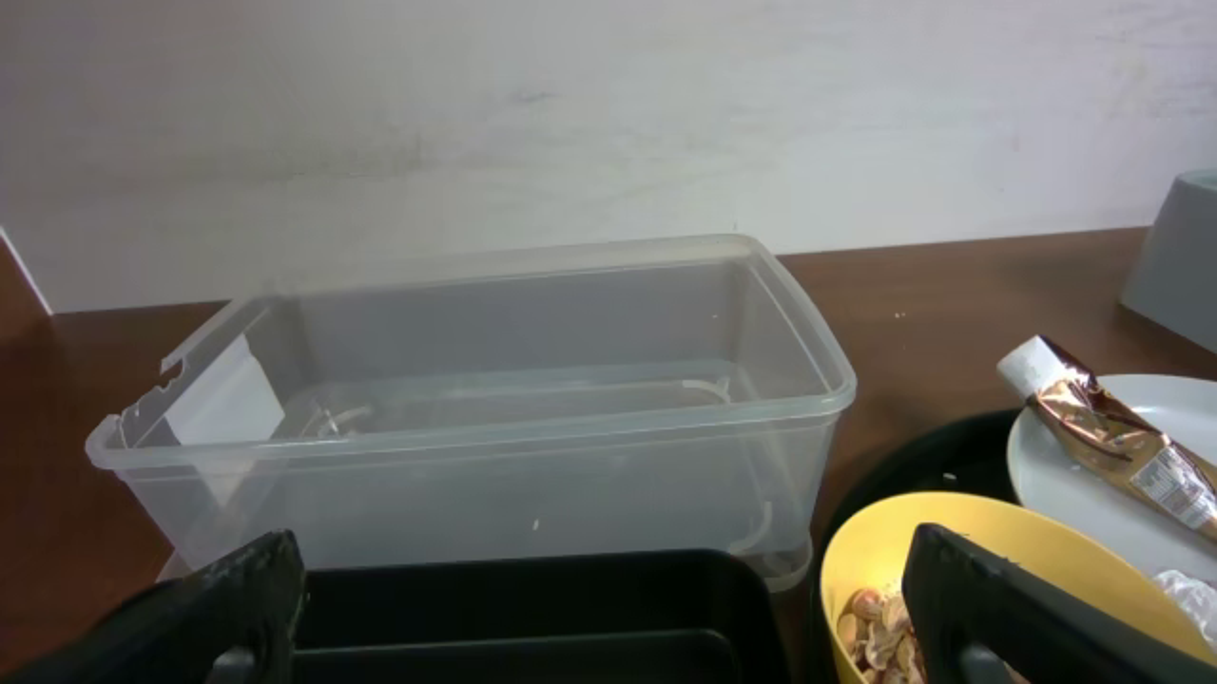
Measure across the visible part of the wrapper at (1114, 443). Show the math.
Actual size ≈ 3.2 cm
Endpoints: (1094, 469), (1138, 415)
Apparent size = √((1138 − 1094)² + (469 − 415)²) = 70 px
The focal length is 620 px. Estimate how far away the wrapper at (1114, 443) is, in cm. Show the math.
Distance from the camera = focal length × actual size ÷ apparent size = 620 × 3.2 ÷ 70 = 28.3 cm
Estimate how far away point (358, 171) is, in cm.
55.4
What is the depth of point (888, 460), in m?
0.325
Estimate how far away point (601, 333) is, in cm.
42.0
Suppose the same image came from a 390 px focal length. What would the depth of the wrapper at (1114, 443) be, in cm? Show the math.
Distance from the camera = focal length × actual size ÷ apparent size = 390 × 3.2 ÷ 70 = 17.8 cm
